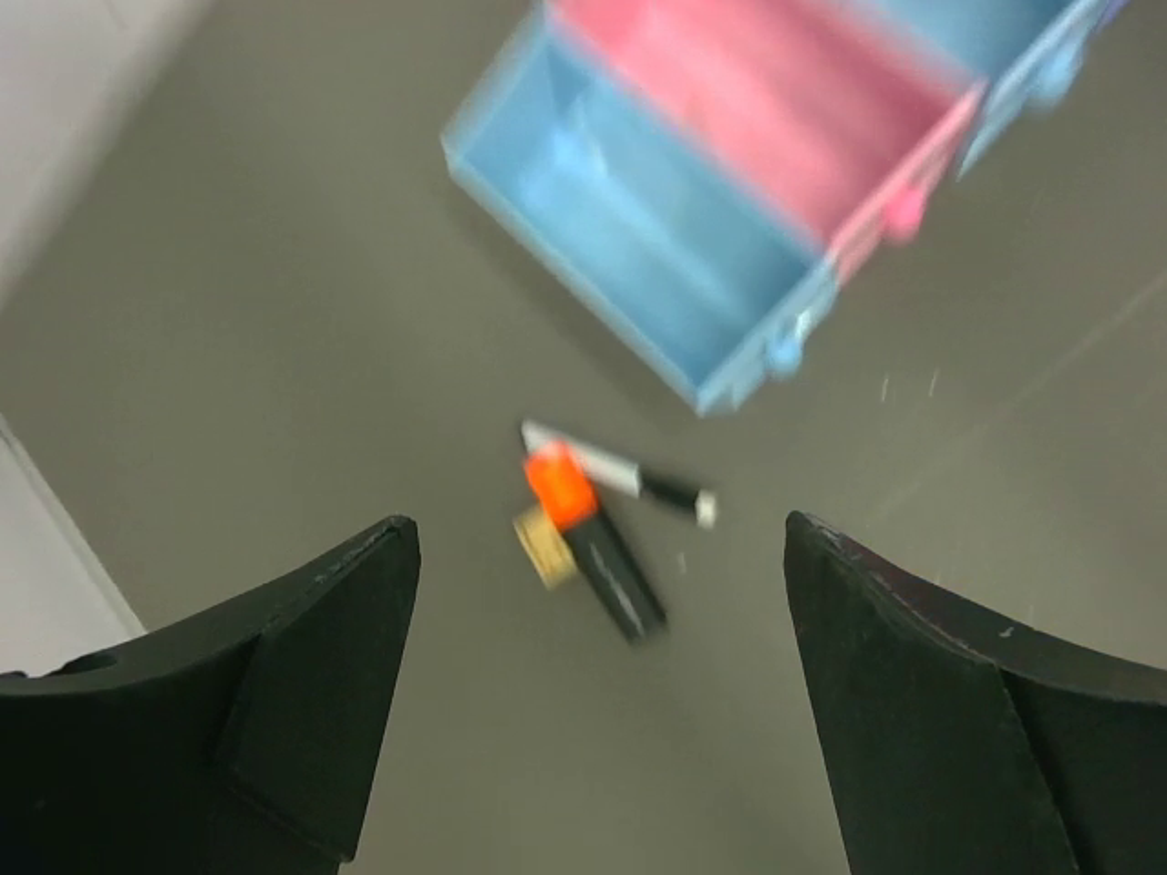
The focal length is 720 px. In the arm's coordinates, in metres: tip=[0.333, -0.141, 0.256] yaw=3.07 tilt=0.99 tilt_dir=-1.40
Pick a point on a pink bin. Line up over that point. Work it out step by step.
Pink bin: at (841, 126)
Going straight down, the gripper lands at: (754, 507)
Gap right in the picture ≈ 0.047 m
Gap up in the picture ≈ 0.180 m
Picture right, in the arm's axes = (cos(yaw), sin(yaw)) = (cos(3.07), sin(3.07)) = (-0.997, 0.072)
Picture up, in the arm's axes = (-sin(yaw), cos(yaw)) = (-0.072, -0.997)
Move = gap right × picture right + gap up × picture up = 0.047 × (-0.997, 0.072) + 0.180 × (-0.072, -0.997) = (-0.060, -0.176) m
Target = tip + move = (0.333, -0.141) + (-0.060, -0.176) = (0.273, -0.317) m
Distance to move = √((-0.060)² + (-0.176)²) = 0.186 m
Lined up before the move (within 0.02 m)? 0.186 ≥ 0.02, so no
